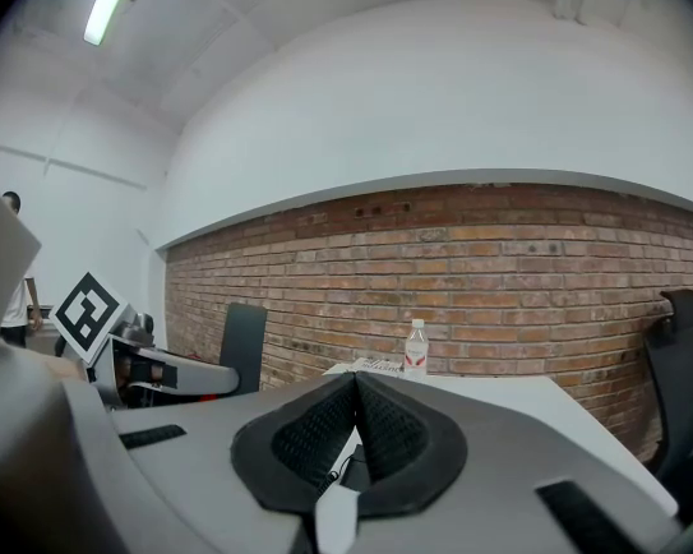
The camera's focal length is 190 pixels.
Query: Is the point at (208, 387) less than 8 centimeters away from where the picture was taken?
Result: No.
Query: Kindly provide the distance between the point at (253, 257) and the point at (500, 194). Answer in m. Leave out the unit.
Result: 1.209
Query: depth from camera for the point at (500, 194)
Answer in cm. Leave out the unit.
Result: 54.9
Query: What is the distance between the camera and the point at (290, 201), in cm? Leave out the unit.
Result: 78.9
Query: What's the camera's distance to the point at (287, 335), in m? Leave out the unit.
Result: 0.900
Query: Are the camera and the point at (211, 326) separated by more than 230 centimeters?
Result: No.
